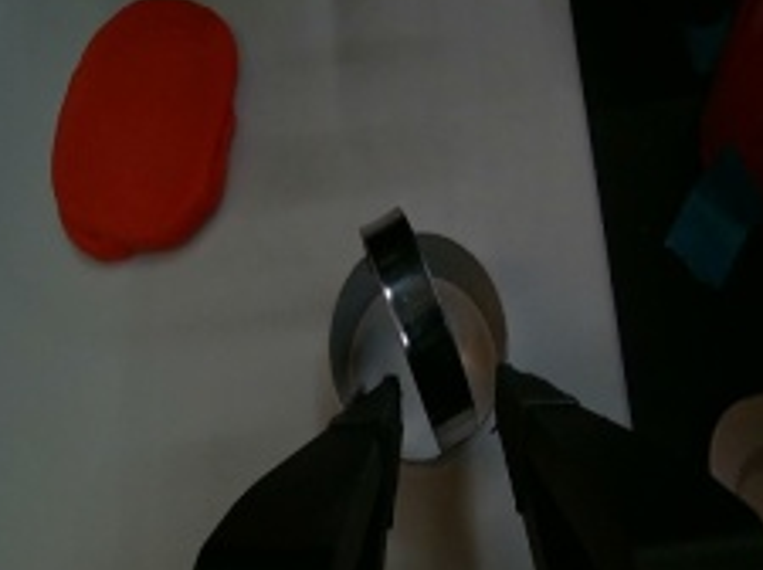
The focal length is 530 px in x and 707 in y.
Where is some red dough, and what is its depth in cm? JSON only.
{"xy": [147, 123], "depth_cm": 21.0}
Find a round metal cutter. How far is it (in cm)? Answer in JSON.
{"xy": [422, 313], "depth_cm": 13.1}
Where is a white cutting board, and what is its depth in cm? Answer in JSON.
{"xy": [191, 408], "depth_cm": 19.5}
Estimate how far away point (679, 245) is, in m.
0.211
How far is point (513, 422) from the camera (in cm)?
12.7
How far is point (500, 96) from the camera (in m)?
0.214
